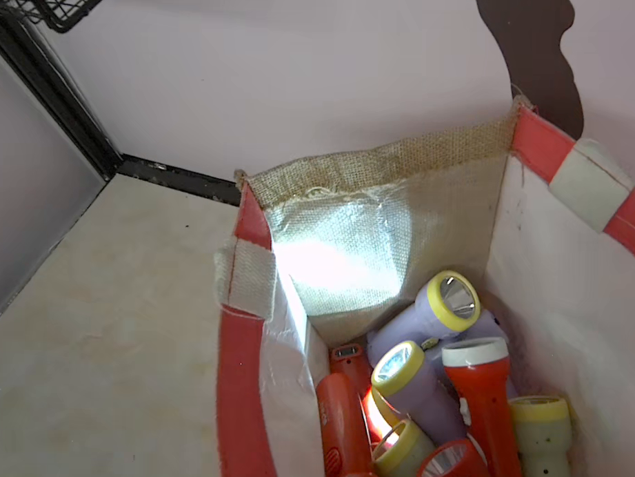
**Question:** What is the direct line distance between the boxy tan jute tote bag @ (x=247, y=431) and the point at (x=265, y=153)?
**Answer:** Roughly 404 mm

**Question:** Compute the depth of the point at (x=183, y=457) in camera coordinates.
**Answer:** Roughly 440 mm

**Question:** I need to know if the boxy tan jute tote bag @ (x=247, y=431) is closer than 300 mm to the camera. True or false?
**Answer:** True

**Question:** What's the z-distance of the point at (x=258, y=353) from the camera?
**Answer:** Roughly 246 mm

**Question:** Along the viewing direction, how far away is the point at (x=265, y=153)?
**Answer:** Roughly 576 mm

**Question:** How far off is the point at (x=22, y=208) from whoever took this picture?
**Answer:** Roughly 644 mm

